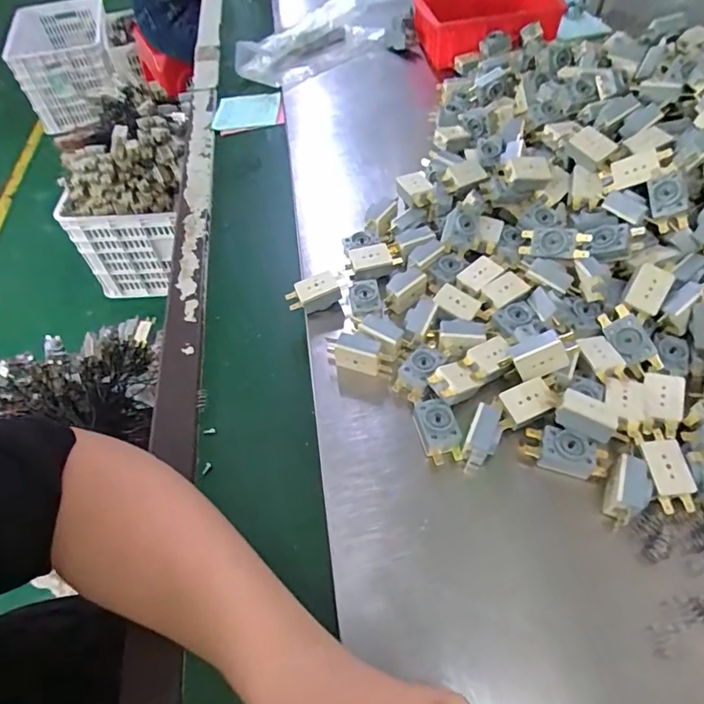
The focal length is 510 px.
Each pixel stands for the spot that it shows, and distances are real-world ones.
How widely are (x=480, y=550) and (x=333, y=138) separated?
51.3cm

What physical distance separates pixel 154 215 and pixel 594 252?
122.0 cm

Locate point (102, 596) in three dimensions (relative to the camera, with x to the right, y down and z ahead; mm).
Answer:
(-144, 141, 291)

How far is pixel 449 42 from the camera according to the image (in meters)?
0.738

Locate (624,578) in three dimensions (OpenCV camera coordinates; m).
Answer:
(0.178, 0.148, 0.330)

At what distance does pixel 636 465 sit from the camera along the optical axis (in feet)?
1.142

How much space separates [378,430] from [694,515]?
224 millimetres

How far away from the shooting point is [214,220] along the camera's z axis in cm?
60.5

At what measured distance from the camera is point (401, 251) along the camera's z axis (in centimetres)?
48.7

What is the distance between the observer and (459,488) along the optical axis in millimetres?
366

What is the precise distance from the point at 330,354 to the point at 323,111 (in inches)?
15.92

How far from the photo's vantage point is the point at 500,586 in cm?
32.3

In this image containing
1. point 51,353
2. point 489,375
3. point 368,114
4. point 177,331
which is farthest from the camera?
point 51,353

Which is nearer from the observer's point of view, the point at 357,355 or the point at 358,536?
the point at 358,536

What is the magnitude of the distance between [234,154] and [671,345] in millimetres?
570

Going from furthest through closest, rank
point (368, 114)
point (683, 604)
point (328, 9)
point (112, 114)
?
point (112, 114)
point (328, 9)
point (368, 114)
point (683, 604)

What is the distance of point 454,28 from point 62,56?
6.221 ft

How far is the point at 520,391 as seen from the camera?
38.6cm

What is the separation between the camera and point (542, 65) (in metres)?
0.621

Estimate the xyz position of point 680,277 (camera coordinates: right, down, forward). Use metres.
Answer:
(0.274, -0.062, 0.421)

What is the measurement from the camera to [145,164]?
1245 millimetres
